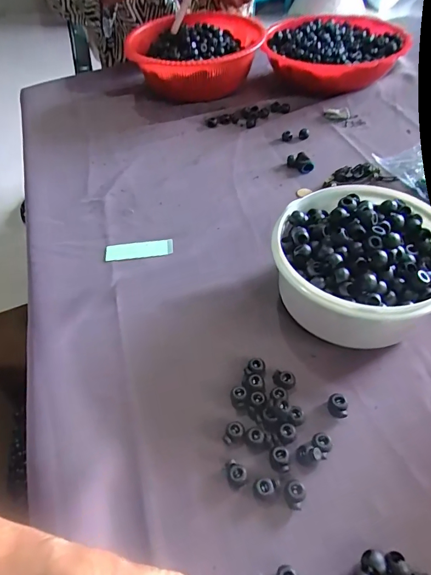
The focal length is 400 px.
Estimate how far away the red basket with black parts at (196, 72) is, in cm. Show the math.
Edges: (124, 51), (266, 32)
True size: about 25.7 cm
Size in pixels = sqrt((266 - 124)^2 + (51 - 32)^2) = 143 px
Distance = focal length * true size / size in pixels = 400 * 25.7 / 143 = 71.9 cm
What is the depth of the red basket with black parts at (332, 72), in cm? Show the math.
Edges: (262, 45), (412, 45)
True size: about 26.5 cm
Size in pixels = 412 - 262 = 150 px
Distance = focal length * true size / size in pixels = 400 * 26.5 / 150 = 70.7 cm
